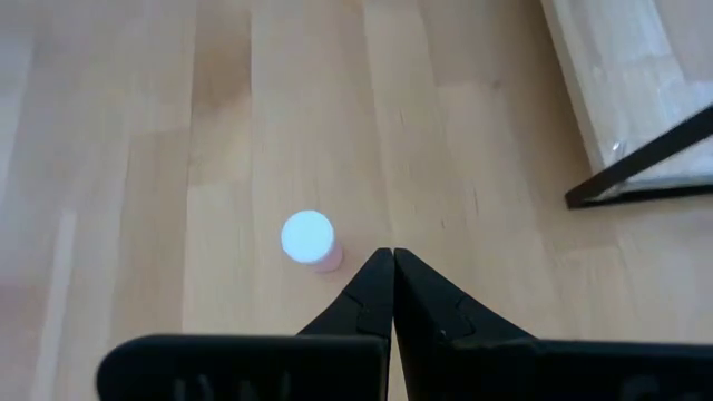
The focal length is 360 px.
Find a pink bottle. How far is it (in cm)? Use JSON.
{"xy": [306, 241], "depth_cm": 17.7}
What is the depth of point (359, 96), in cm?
27.0
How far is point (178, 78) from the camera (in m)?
0.29
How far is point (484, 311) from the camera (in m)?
0.07
